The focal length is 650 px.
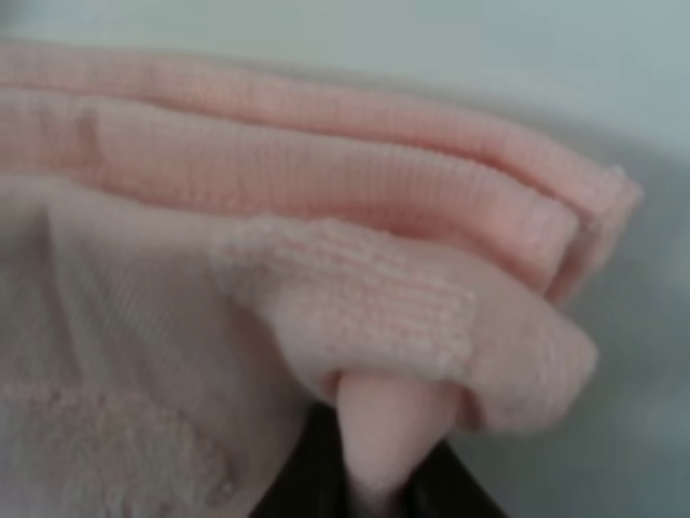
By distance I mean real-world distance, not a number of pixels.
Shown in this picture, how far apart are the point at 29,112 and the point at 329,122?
45 millimetres

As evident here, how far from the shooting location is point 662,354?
0.113 meters

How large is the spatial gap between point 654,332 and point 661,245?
0.015 metres

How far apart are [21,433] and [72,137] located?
1.87 inches

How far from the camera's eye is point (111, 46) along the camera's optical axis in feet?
0.380

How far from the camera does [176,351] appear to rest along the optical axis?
0.096 metres

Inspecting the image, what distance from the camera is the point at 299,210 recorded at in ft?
0.311

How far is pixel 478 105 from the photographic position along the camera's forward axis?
107mm

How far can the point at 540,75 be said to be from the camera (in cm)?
10.4

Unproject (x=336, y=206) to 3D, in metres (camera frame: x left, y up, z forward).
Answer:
(0.001, 0.008, 0.094)

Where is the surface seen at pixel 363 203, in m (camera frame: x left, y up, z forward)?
(-0.002, 0.008, 0.093)

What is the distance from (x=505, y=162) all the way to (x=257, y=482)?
0.062m

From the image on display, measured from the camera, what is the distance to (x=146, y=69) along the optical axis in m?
0.100

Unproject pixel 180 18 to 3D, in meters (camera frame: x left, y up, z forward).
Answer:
(0.028, 0.041, 0.112)

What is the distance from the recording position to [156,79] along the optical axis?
100mm

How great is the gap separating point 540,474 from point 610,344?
0.029m

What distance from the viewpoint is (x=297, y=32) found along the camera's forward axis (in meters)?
0.109
